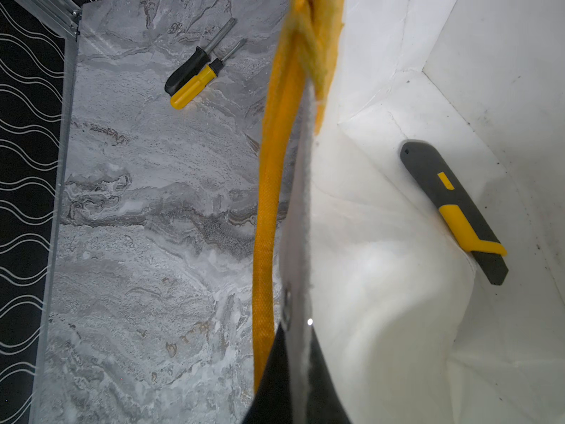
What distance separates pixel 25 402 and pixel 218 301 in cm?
27.6

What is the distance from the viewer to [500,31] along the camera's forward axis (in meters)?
0.173

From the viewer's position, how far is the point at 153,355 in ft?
0.998

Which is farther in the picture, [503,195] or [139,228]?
[139,228]

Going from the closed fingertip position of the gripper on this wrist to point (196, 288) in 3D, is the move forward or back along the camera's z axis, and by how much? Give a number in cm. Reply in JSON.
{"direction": "forward", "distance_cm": 20.8}

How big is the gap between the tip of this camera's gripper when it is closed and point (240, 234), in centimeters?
21.5

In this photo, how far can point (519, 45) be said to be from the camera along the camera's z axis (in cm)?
16.8

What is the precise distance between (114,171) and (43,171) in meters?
0.132

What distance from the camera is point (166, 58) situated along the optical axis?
1.213 ft

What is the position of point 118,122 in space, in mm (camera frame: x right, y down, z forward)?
(-245, -127, 371)

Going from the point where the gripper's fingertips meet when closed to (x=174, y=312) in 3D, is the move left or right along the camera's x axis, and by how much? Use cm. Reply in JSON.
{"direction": "left", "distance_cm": 13.8}

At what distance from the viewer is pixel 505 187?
244 millimetres

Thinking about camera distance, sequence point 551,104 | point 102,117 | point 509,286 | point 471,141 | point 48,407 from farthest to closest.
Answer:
point 102,117
point 48,407
point 471,141
point 509,286
point 551,104

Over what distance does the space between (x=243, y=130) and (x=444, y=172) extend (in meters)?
0.251

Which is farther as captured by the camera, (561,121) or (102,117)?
(102,117)

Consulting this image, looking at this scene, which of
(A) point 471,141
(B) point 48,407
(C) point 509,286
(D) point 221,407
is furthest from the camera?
(B) point 48,407

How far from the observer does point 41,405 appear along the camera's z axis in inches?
12.88

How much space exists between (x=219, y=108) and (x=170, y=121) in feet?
0.247

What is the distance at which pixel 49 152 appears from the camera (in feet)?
1.328

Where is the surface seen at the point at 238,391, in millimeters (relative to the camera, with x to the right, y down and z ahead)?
(-48, 187, 277)

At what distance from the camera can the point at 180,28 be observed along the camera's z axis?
37.3cm

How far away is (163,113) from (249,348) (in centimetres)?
32.1

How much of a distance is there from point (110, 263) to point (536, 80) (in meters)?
0.491

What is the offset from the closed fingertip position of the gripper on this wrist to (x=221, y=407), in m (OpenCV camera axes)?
(-0.073, 0.157, 0.181)

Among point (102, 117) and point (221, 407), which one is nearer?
point (221, 407)

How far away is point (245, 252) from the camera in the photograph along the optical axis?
0.299 metres

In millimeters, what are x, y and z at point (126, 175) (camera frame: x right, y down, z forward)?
(-220, -50, 353)
